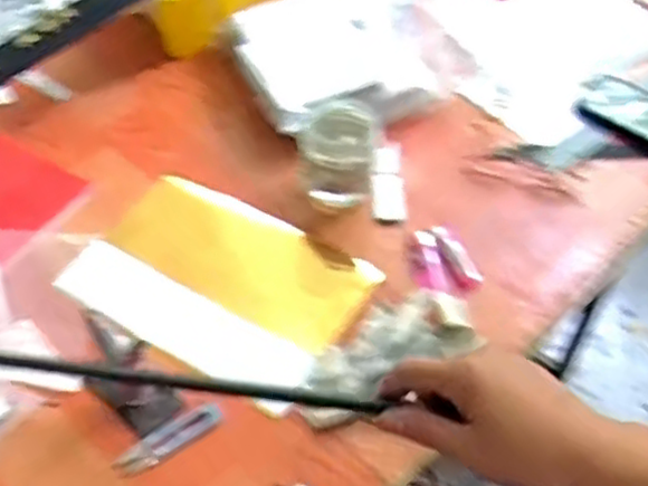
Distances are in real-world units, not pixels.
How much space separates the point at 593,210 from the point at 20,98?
0.689 metres

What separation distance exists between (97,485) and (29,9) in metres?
0.649

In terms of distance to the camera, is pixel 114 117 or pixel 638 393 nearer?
pixel 114 117

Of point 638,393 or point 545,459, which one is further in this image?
point 638,393

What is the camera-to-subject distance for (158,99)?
1.006 meters

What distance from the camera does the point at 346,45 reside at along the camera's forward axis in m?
0.991

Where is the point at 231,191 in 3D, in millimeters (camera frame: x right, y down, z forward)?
(-102, -57, 903)

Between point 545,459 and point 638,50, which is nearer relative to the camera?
point 545,459

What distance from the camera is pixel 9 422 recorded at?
0.708 meters

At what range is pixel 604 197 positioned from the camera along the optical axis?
35.34 inches

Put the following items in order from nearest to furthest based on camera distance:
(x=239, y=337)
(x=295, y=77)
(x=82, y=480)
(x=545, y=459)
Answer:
1. (x=545, y=459)
2. (x=82, y=480)
3. (x=239, y=337)
4. (x=295, y=77)

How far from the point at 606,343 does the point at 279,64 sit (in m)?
0.852

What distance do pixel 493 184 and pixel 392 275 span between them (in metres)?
0.181

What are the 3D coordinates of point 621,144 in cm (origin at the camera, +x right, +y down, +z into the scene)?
(34.1, -11.3, 94.8)

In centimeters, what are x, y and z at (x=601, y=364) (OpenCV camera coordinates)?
(49.7, 21.8, 148.1)

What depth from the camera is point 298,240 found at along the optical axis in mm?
846

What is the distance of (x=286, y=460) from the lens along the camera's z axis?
714 mm

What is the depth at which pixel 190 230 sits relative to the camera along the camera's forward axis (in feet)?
2.759

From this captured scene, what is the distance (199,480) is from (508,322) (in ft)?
1.114

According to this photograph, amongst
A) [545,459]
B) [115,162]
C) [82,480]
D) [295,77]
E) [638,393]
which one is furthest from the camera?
[638,393]

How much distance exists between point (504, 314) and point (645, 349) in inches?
31.19

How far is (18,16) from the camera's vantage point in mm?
1041

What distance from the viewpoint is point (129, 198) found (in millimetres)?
860
